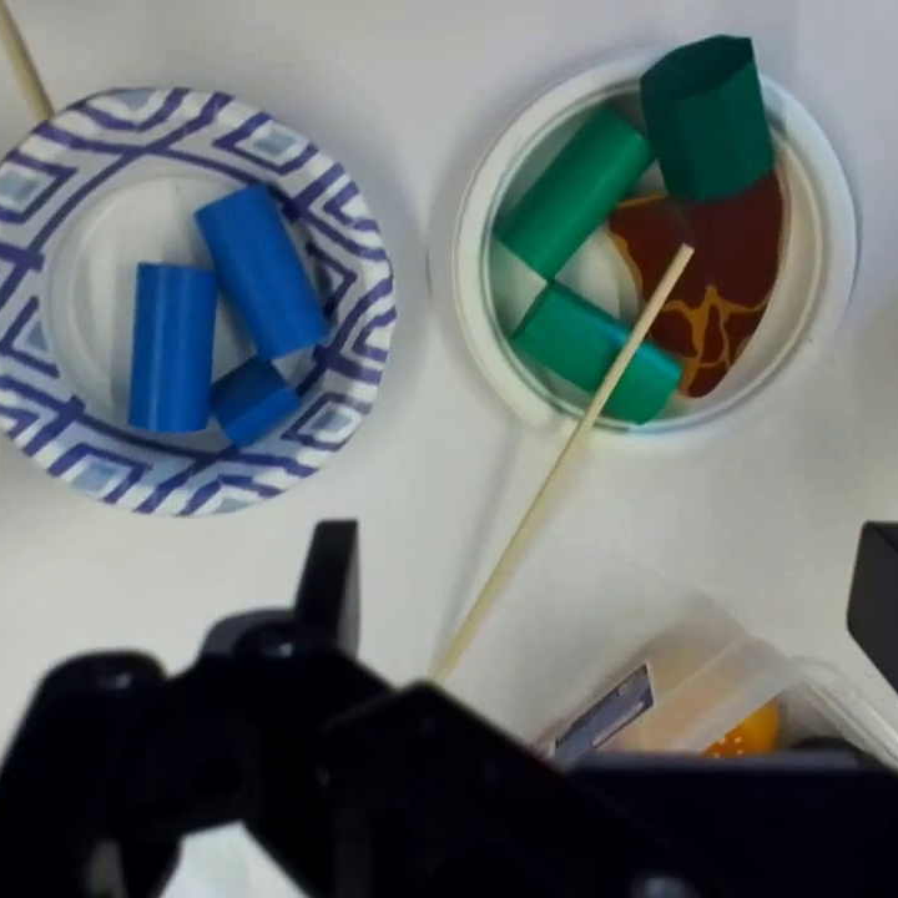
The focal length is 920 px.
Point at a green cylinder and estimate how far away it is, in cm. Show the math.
Position in the image: (589, 178)
Endpoints: (518, 257), (634, 127)
Span in the image = √((634 - 518)² + (257 - 127)²) = 174 px
Actual span ≈ 6.1 cm
Depth = focal length × actual span / span in the image = 920 × 6.1 / 174 = 32.3 cm
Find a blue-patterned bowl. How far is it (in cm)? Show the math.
Position in the image: (95, 191)
Endpoints: (58, 477), (290, 128)
Span in the image = √((290 - 58)² + (477 - 128)²) = 419 px
Actual span ≈ 14.8 cm
Depth = focal length × actual span / span in the image = 920 × 14.8 / 419 = 32.5 cm
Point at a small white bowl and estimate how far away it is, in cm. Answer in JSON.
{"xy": [810, 294], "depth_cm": 35.8}
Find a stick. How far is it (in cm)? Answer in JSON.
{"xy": [682, 257], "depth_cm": 32.0}
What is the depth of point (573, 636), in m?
0.408
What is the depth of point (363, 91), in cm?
35.5
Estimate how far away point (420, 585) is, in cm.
40.3
